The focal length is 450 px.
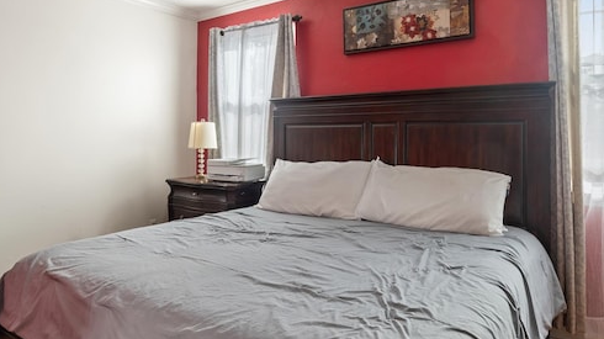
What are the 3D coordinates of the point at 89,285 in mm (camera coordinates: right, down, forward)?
(-740, 403, 1537)

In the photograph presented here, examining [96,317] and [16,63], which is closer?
[96,317]

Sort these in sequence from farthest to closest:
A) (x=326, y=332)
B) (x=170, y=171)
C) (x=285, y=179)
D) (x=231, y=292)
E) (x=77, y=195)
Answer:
(x=170, y=171), (x=77, y=195), (x=285, y=179), (x=231, y=292), (x=326, y=332)

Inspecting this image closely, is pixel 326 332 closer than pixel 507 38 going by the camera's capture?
Yes

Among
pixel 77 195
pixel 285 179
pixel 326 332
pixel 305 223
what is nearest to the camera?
pixel 326 332

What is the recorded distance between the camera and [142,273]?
1.58 m

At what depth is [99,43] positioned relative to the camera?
3.70 meters

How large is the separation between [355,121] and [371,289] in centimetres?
191

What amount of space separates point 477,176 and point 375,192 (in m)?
0.57

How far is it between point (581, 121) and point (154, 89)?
340 cm

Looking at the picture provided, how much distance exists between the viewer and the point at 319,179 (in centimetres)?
290

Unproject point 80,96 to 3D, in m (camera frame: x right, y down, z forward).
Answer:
(-1.80, -0.59, 3.59)

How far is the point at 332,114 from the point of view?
10.9ft

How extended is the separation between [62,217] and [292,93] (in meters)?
2.11

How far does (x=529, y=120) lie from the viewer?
2578 millimetres

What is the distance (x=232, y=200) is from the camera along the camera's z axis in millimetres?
3512

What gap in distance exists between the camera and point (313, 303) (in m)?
1.32

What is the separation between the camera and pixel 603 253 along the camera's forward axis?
2482 mm

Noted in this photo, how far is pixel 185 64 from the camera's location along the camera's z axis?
4427 millimetres

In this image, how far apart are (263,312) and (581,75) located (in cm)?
226

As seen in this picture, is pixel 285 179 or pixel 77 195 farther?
pixel 77 195

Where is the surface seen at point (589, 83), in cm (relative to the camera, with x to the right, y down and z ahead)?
(159, -48, 250)

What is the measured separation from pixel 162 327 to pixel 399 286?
75 centimetres
